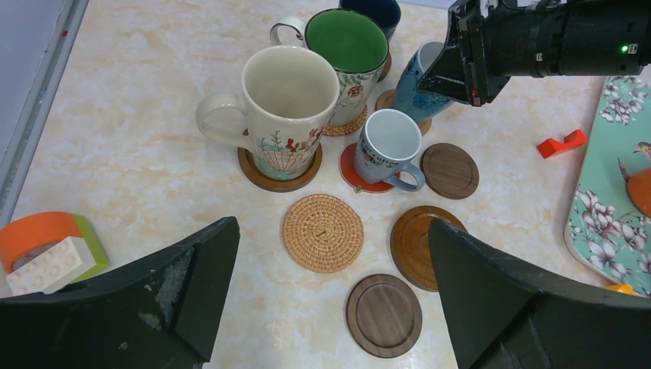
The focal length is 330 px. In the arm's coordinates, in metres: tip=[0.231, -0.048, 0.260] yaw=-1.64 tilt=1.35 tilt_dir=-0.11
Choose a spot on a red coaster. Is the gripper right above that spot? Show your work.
Red coaster: pixel (349, 169)
Spot straight below the gripper: (289, 303)
Gap right in the picture ≈ 0.070 m
Gap up in the picture ≈ 0.172 m
Picture right, in the arm's axes = (cos(yaw), sin(yaw)) = (cos(-1.64), sin(-1.64)) = (-0.069, -0.998)
Picture up, in the arm's axes = (-sin(yaw), cos(yaw)) = (0.998, -0.069)
Move = gap right × picture right + gap up × picture up = 0.070 × (-0.069, -0.998) + 0.172 × (0.998, -0.069) = (0.167, -0.082) m
Target = tip + move = (0.231, -0.048) + (0.167, -0.082) = (0.398, -0.130) m
Distance to move = √(0.167² + (-0.082)²) = 0.186 m
Lined up (within 0.02 m)? 0.186 ≥ 0.02, so no
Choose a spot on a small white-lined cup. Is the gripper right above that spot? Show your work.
Small white-lined cup: pixel (388, 142)
Spot straight below the gripper: (289, 303)
Gap right in the picture ≈ 0.106 m
Gap up in the picture ≈ 0.185 m
Picture right, in the arm's axes = (cos(yaw), sin(yaw)) = (cos(-1.64), sin(-1.64)) = (-0.069, -0.998)
Picture up, in the arm's axes = (-sin(yaw), cos(yaw)) = (0.998, -0.069)
Move = gap right × picture right + gap up × picture up = 0.106 × (-0.069, -0.998) + 0.185 × (0.998, -0.069) = (0.177, -0.119) m
Target = tip + move = (0.231, -0.048) + (0.177, -0.119) = (0.408, -0.167) m
Distance to move = √(0.177² + (-0.119)²) = 0.213 m
Lined up (within 0.02 m)? 0.213 ≥ 0.02, so no
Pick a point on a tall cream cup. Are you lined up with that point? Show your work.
Tall cream cup: pixel (288, 100)
Spot straight below the gripper: (289, 303)
Gap right in the picture ≈ -0.021 m
Gap up in the picture ≈ 0.209 m
Picture right, in the arm's axes = (cos(yaw), sin(yaw)) = (cos(-1.64), sin(-1.64)) = (-0.069, -0.998)
Picture up, in the arm's axes = (-sin(yaw), cos(yaw)) = (0.998, -0.069)
Move = gap right × picture right + gap up × picture up = -0.021 × (-0.069, -0.998) + 0.209 × (0.998, -0.069) = (0.210, 0.007) m
Target = tip + move = (0.231, -0.048) + (0.210, 0.007) = (0.441, -0.041) m
Distance to move = √(0.210² + 0.007²) = 0.210 m
Lined up (within 0.02 m)? 0.210 ≥ 0.02, so no
